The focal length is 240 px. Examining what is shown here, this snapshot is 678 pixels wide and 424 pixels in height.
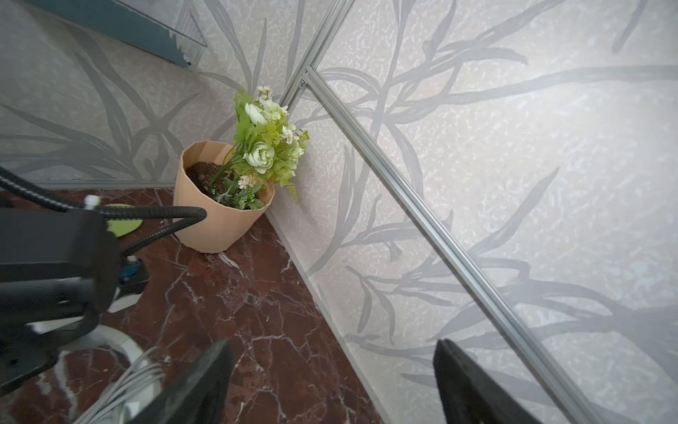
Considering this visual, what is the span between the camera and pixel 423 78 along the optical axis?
0.503 m

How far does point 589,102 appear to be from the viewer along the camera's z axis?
1.204ft

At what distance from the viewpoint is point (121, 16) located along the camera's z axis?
337mm

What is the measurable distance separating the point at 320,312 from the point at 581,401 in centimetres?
51.8

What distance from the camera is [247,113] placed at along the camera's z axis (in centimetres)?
48.4

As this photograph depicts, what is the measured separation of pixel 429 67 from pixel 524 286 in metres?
0.438

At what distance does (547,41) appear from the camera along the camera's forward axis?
38.8 centimetres

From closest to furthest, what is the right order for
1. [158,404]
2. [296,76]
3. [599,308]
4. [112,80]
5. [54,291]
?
[158,404] → [54,291] → [599,308] → [112,80] → [296,76]

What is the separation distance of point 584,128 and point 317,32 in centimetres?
58.3

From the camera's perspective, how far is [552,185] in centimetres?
40.1

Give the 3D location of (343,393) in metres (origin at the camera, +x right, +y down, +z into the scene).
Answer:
(0.033, 0.399, 0.567)

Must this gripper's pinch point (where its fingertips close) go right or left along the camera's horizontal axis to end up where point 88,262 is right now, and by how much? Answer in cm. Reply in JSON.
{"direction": "left", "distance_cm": 15.0}

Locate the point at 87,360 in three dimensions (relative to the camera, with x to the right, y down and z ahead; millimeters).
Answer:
(-362, 205, 356)

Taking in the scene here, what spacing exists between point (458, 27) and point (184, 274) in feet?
2.379

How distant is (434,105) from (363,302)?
0.475m

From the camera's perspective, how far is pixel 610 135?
35.8 cm

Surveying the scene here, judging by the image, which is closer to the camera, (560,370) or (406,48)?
(560,370)

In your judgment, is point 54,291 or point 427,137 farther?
point 427,137

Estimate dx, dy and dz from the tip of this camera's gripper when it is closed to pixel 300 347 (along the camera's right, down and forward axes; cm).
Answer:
(-7.0, 24.9, 47.7)

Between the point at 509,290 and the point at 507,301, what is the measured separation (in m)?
0.020

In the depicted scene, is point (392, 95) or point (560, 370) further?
point (392, 95)

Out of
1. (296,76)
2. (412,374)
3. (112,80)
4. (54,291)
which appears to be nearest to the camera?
(54,291)

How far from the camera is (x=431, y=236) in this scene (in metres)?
0.483

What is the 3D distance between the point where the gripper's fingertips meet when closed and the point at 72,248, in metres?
0.167

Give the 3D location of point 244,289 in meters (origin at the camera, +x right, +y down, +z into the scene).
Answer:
(-0.206, 0.172, 0.578)

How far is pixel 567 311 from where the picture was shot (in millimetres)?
404

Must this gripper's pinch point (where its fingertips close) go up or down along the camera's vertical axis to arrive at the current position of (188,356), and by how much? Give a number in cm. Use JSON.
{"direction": "down", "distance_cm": 19.1}
